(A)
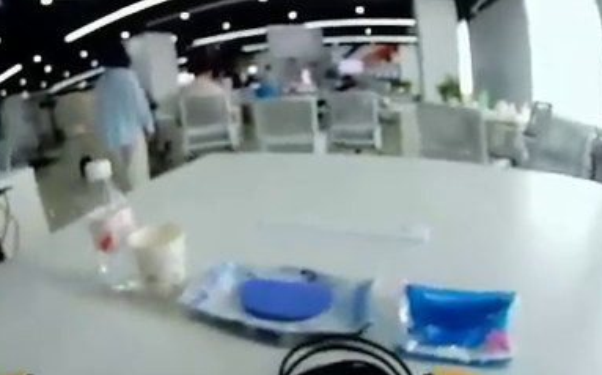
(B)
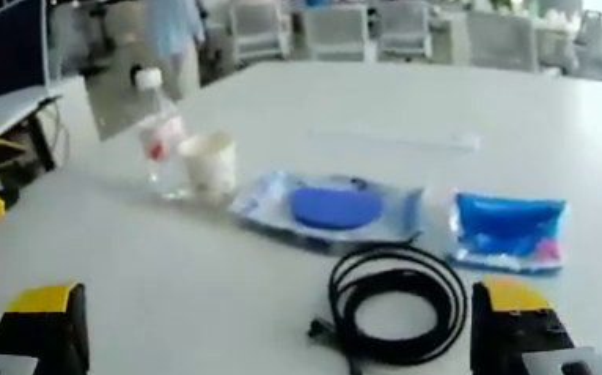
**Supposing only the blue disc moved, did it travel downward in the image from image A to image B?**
no

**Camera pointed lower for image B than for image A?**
yes

